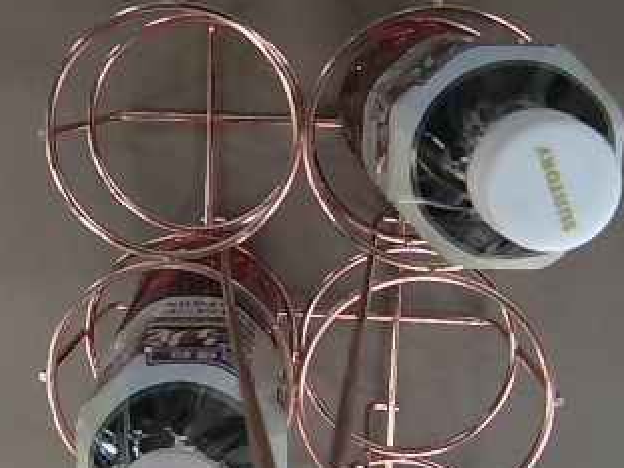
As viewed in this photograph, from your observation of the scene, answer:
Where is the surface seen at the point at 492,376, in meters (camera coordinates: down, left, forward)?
(0.065, -0.083, 0.439)

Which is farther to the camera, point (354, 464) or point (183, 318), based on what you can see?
point (354, 464)

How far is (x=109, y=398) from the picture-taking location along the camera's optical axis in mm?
258

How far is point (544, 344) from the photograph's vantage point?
435mm

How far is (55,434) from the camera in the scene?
455 mm

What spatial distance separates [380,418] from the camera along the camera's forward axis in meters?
0.445

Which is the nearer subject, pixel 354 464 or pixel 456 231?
pixel 456 231

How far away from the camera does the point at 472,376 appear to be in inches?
17.29

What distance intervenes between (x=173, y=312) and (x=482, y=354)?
0.570 feet

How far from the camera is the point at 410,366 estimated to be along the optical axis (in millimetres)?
440

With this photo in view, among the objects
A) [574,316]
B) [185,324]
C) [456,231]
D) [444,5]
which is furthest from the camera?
[574,316]

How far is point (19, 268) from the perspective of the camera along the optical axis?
1.443ft

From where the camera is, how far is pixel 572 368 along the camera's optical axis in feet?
1.431

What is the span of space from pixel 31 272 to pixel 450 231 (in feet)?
0.851

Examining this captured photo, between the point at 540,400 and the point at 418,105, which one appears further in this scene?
the point at 540,400

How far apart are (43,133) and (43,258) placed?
0.206 feet

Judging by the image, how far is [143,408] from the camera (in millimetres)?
250

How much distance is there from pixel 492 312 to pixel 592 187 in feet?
0.761

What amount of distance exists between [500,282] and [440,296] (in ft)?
0.090

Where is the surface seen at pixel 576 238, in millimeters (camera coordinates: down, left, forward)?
(1, -58, 210)

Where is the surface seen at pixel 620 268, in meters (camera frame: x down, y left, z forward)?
(0.015, -0.136, 0.427)

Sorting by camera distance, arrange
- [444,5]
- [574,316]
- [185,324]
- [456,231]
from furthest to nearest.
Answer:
[574,316]
[444,5]
[185,324]
[456,231]

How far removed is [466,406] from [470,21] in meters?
0.175
